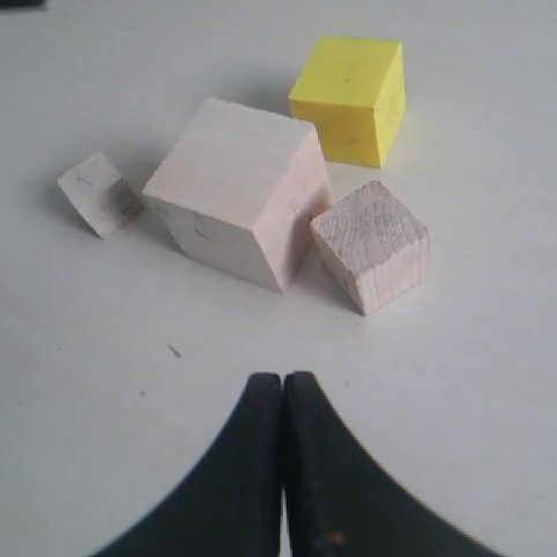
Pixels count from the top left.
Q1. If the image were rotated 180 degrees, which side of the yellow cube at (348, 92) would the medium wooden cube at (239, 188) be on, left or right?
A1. right

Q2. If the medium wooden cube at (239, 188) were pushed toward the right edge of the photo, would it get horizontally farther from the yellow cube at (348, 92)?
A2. no

